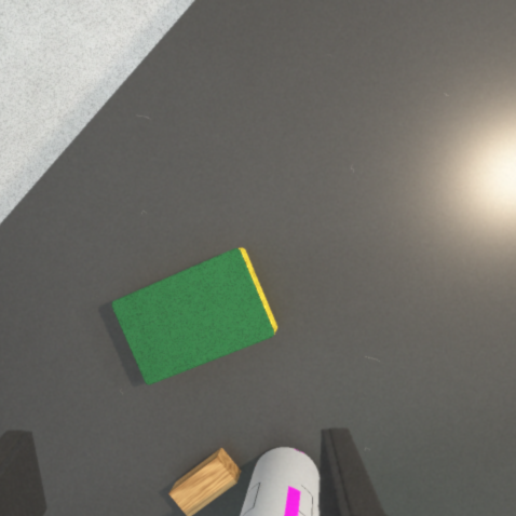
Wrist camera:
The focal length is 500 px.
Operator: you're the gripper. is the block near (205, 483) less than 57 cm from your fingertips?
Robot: yep
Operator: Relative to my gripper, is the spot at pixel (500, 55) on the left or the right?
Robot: right
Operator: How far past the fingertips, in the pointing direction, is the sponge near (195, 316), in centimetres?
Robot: 24.3 cm
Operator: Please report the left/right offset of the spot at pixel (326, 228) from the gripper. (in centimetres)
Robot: 7.4 cm right
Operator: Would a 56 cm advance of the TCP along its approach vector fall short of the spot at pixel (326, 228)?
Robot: nope
